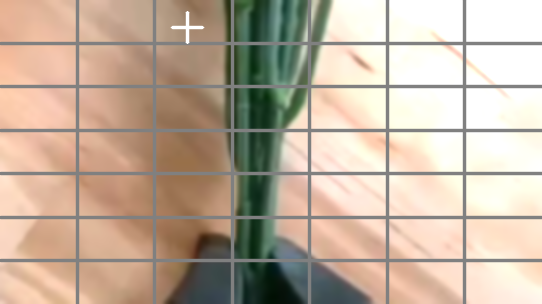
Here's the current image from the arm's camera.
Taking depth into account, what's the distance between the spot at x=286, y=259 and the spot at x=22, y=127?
5.9 cm
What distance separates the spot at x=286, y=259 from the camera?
9.2 cm
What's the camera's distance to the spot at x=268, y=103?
9.9 cm
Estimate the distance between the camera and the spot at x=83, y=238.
10.7 cm
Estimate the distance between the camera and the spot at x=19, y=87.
10.4 cm
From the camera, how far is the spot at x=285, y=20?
9.7 cm
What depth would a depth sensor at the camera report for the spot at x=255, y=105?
9.9 cm
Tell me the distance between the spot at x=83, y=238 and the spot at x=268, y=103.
4.7 cm
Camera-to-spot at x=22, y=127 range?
10.4 cm
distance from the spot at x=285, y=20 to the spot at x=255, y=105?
1.6 cm
